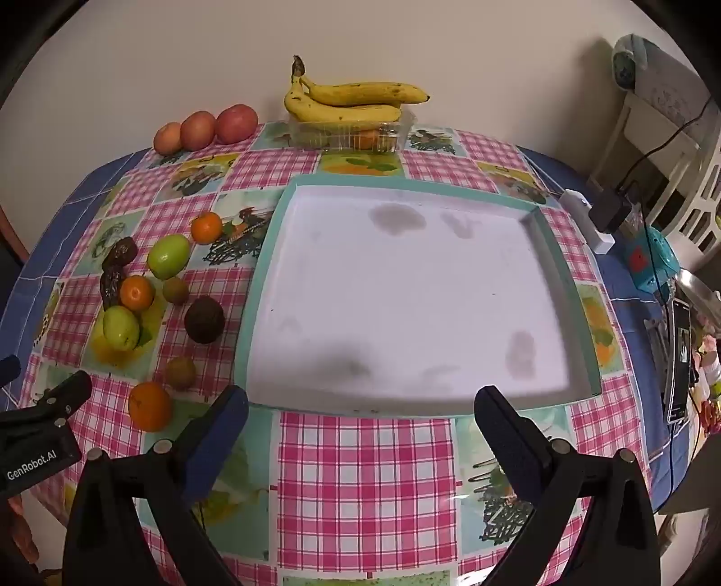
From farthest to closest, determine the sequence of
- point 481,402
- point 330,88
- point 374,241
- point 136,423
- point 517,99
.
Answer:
1. point 517,99
2. point 330,88
3. point 374,241
4. point 136,423
5. point 481,402

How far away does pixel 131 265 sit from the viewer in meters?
0.243

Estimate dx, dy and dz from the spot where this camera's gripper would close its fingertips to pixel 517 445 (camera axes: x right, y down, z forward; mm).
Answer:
(47, 4, -63)

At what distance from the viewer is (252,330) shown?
18.8 cm

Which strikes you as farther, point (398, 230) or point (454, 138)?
point (454, 138)

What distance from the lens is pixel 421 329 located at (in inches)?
8.46

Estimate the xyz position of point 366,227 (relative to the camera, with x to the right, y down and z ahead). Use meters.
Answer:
(0.007, -0.081, 0.266)

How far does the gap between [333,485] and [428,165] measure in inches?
15.24

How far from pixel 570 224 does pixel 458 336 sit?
28.0 cm

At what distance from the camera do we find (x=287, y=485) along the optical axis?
154 mm

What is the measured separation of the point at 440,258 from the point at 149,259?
11.14 inches

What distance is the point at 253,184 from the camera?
304mm

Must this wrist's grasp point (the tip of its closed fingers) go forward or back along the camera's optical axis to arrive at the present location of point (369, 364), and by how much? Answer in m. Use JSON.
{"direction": "forward", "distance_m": 0.070}

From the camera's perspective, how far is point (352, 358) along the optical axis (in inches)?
7.93

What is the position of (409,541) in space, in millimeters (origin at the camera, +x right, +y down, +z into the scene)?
(34, 155, 135)

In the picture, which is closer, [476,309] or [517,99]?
[476,309]

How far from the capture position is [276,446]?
168 millimetres

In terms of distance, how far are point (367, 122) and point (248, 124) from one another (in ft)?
0.708

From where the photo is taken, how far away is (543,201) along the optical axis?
0.318 metres

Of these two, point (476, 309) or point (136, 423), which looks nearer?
point (136, 423)

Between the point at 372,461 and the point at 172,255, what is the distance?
247 millimetres

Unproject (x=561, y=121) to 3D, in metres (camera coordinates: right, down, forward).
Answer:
(0.435, -0.404, 0.369)

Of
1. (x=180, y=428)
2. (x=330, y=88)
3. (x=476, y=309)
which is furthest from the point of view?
(x=330, y=88)

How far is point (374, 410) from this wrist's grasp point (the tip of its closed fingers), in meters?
0.065

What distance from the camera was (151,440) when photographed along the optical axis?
0.156m

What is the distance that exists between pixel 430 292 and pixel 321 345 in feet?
0.335

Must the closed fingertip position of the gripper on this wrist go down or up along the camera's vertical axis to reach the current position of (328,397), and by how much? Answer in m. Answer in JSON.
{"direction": "down", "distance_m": 0.025}
